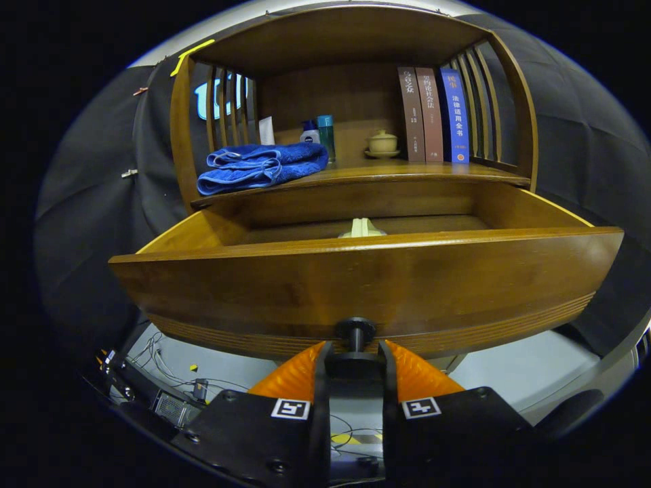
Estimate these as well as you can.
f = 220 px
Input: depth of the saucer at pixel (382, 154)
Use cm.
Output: 45.6 cm
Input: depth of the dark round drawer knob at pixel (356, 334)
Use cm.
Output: 12.0 cm
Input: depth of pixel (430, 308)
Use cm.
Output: 11.6 cm
